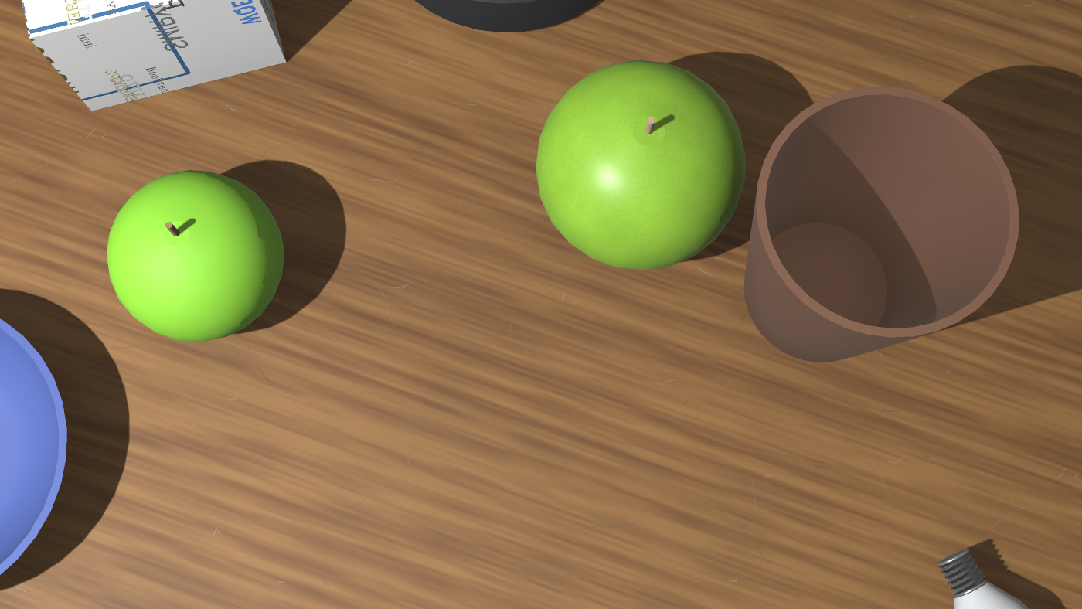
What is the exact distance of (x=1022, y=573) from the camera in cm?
51.3

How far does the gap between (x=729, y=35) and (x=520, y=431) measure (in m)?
0.19

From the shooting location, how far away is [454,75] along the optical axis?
0.56m

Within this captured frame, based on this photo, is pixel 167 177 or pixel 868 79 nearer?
pixel 167 177

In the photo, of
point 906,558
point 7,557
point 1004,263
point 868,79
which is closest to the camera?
point 1004,263

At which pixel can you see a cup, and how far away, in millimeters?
(876, 224), 525 millimeters

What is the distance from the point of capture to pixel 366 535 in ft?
1.69

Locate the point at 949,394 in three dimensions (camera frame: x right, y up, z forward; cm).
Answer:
(16.5, -3.6, 53.0)

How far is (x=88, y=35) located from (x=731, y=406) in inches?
11.35

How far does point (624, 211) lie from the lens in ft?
1.57

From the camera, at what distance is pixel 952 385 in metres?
0.53

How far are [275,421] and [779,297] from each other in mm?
208

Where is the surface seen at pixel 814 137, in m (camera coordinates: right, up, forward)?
(0.097, 0.059, 0.463)

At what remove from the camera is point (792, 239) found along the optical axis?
1.773 feet

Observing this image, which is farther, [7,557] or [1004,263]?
[7,557]

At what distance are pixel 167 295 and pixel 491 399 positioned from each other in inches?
5.23

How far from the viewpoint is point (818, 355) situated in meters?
0.51

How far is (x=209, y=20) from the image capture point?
0.51 m
